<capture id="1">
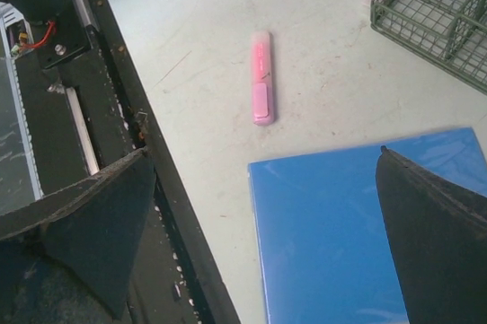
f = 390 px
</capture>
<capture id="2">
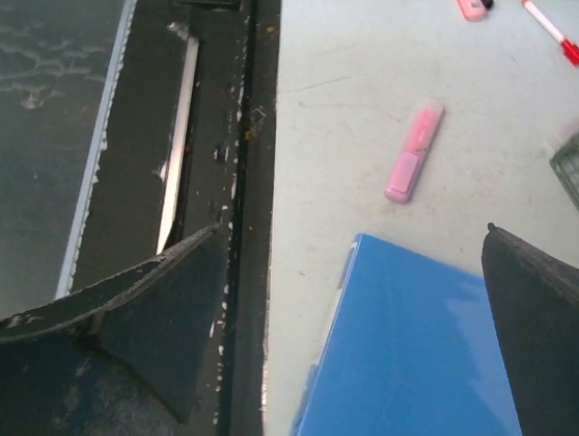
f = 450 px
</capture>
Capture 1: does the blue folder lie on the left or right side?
right

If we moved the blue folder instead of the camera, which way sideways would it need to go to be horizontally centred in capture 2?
left

